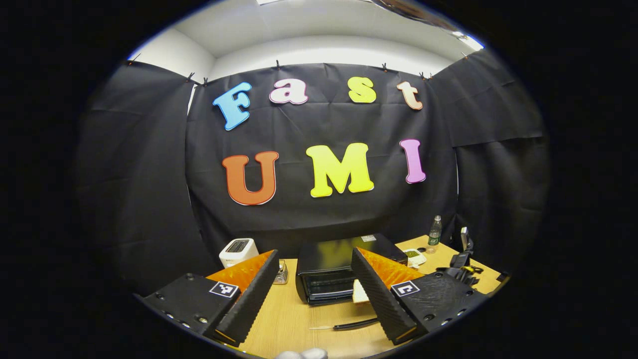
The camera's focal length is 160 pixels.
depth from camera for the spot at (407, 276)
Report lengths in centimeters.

about 7.7 centimeters

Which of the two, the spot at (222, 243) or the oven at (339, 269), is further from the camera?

the spot at (222, 243)

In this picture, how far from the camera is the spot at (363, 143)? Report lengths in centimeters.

about 81.0 centimeters

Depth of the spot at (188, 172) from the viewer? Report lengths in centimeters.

about 66.7 centimeters

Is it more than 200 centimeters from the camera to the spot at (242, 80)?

no

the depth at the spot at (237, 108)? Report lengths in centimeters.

about 74.7 centimeters

